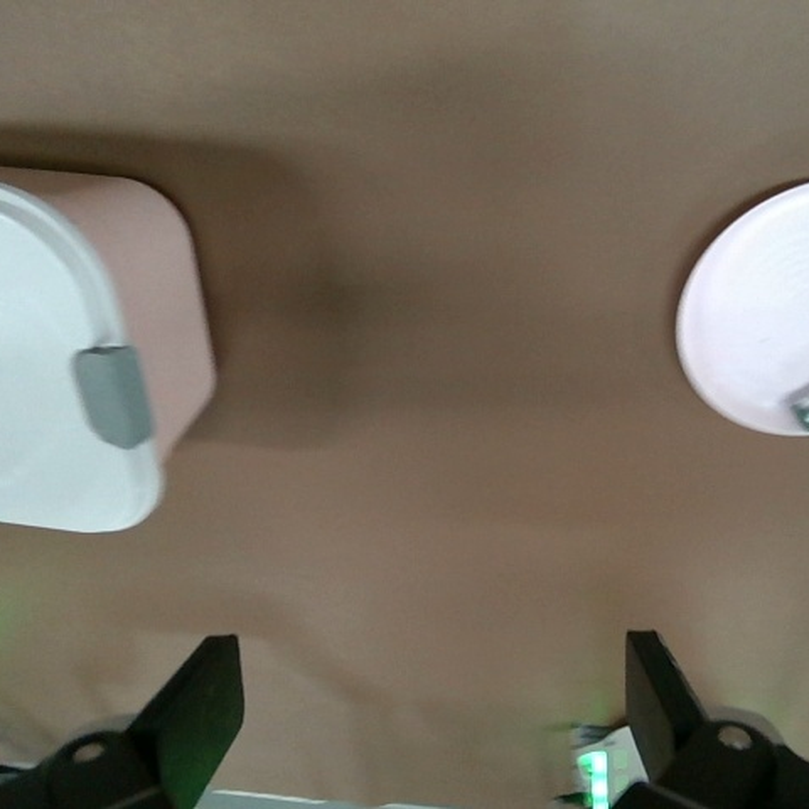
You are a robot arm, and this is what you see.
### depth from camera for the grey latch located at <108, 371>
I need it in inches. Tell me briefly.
The z-distance from the camera to the grey latch located at <108, 371> is 15 in.

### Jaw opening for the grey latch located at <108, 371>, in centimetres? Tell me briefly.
The true width of the grey latch located at <108, 371> is 3 cm.

